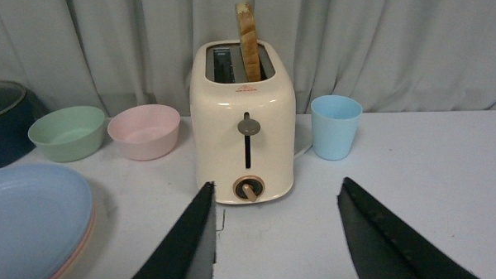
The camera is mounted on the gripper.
the light blue plate at (31,209) horizontal side vs hand: Left.
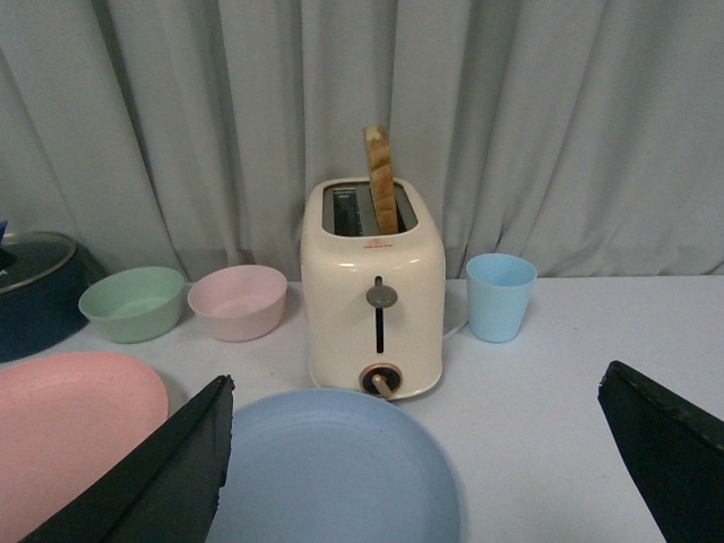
the pink plate at (76,410) horizontal side vs hand: Left.
